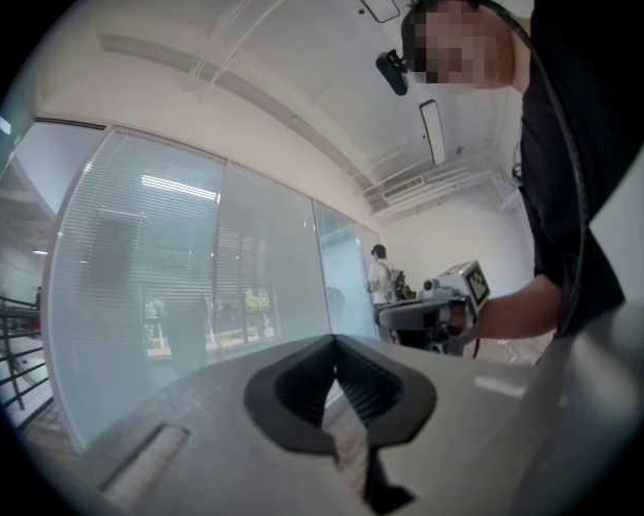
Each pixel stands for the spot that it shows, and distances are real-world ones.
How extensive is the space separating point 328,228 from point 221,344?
5.075ft

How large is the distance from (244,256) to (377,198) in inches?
117.43

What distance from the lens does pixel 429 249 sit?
8.736 feet

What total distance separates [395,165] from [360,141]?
2.889ft

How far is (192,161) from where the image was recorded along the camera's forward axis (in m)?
0.855

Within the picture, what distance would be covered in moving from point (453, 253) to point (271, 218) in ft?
9.950

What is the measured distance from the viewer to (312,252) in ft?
5.099

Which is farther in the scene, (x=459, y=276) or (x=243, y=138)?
(x=243, y=138)

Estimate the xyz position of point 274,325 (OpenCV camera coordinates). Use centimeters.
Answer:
(-34.8, 49.7, 107.7)

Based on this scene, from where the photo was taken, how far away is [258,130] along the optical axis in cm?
137.3

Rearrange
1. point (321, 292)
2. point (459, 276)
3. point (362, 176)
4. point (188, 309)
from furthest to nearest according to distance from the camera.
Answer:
point (362, 176)
point (321, 292)
point (188, 309)
point (459, 276)

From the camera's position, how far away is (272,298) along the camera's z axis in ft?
3.700

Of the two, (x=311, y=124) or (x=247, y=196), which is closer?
(x=247, y=196)

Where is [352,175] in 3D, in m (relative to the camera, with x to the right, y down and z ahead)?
(0.580, -1.564, 2.755)

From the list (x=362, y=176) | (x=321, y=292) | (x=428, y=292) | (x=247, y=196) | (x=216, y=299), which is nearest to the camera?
(x=428, y=292)

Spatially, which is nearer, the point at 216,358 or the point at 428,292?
the point at 428,292

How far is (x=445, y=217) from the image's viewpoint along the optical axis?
98.43 inches

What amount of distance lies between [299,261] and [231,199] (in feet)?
2.491

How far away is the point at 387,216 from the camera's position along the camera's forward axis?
3059 mm

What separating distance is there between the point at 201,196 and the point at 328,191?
1593mm

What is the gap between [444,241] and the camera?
2.498 m

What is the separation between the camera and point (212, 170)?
97.3 cm

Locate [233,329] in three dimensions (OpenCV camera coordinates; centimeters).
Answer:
(-55.3, 45.3, 86.7)
